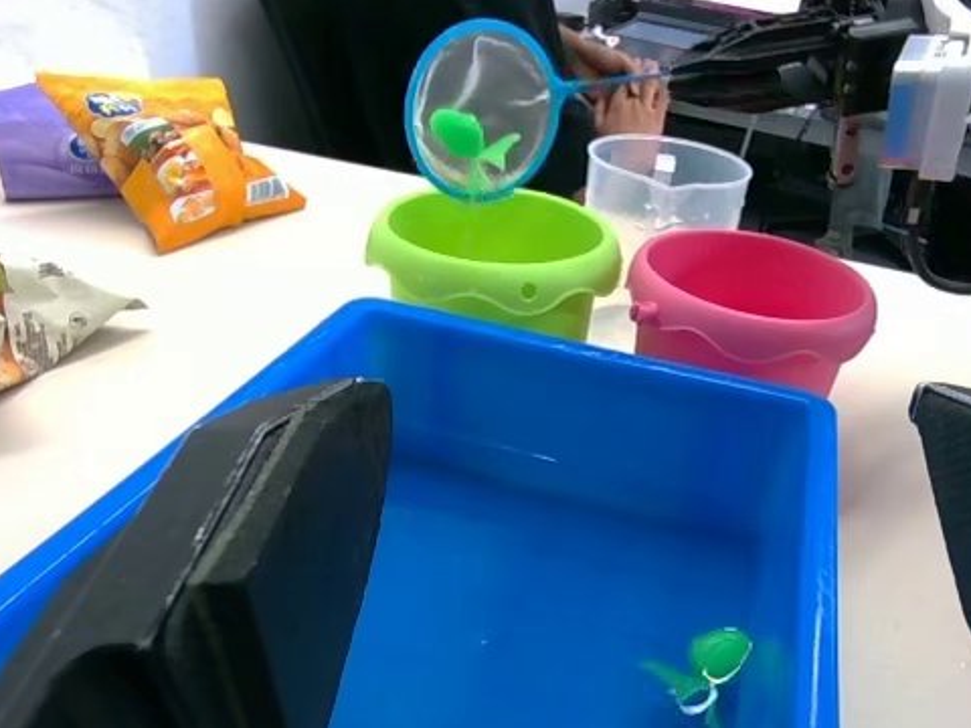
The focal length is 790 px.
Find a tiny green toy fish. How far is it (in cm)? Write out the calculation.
Pixel: (462, 134)
Opposite edges: (438, 138), (507, 168)
Size in the image = sqrt((507 - 438)^2 + (168 - 138)^2) = 75 px
Real size: about 3.3 cm
Distance from the camera = focal length * real size / size in the image = 790 * 3.3 / 75 = 34.8 cm
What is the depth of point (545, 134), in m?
0.37
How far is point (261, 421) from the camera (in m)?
0.07
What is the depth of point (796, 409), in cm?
28.8
